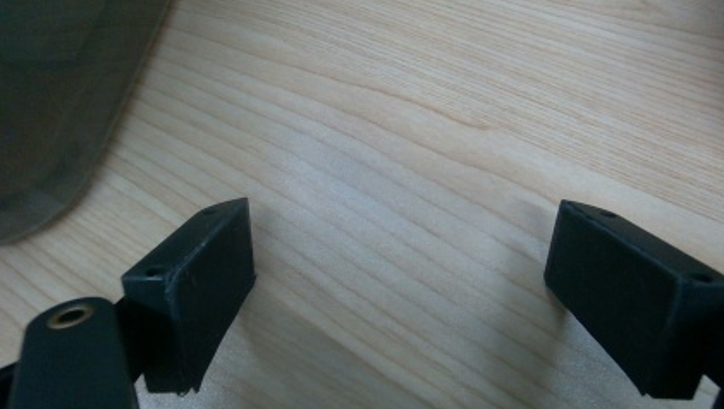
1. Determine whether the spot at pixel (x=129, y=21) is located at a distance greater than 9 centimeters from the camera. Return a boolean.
True
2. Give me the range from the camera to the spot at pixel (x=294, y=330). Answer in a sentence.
From the viewpoint of this photo, the spot at pixel (x=294, y=330) is 9.5 centimeters away.
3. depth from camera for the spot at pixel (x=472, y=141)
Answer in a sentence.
The depth of the spot at pixel (x=472, y=141) is 12.2 centimeters.
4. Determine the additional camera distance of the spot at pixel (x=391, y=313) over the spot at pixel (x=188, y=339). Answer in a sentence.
The additional distance from the camera to the spot at pixel (x=391, y=313), beyond the spot at pixel (x=188, y=339), is 3.5 centimeters.
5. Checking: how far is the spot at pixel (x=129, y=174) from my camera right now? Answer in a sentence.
The image puts the spot at pixel (x=129, y=174) at a depth of 11.7 centimeters.
